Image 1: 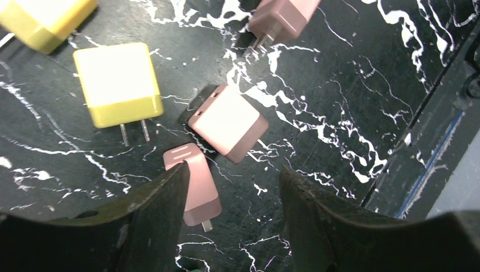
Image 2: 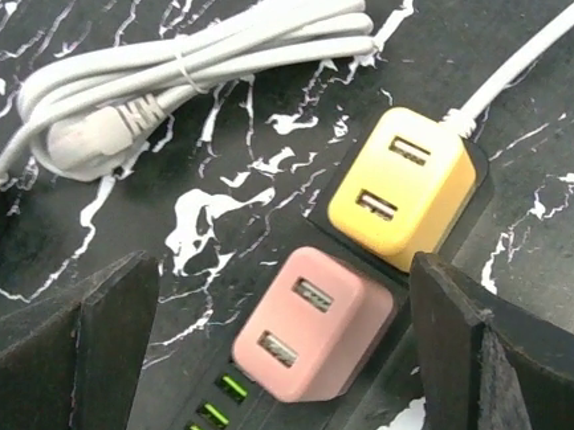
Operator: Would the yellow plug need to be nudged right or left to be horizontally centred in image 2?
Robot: left
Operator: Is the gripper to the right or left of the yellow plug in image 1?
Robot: right
